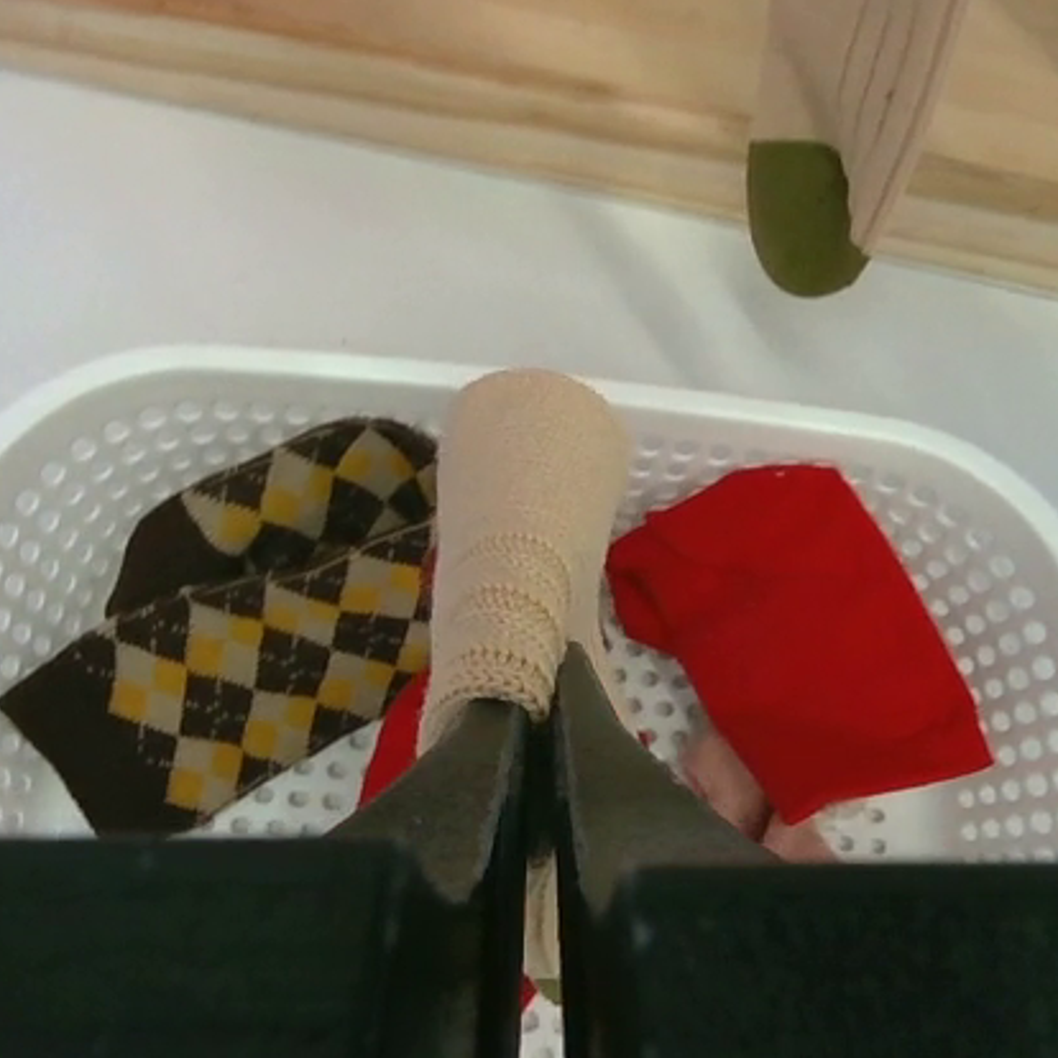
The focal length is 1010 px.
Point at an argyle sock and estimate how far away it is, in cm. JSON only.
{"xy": [208, 688], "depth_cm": 32.8}
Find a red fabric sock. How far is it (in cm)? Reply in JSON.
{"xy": [765, 581], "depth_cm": 32.8}
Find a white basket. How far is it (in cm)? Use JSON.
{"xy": [8, 563], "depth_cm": 30.5}
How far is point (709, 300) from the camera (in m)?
0.44
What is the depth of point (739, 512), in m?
0.33
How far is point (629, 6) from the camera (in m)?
0.49
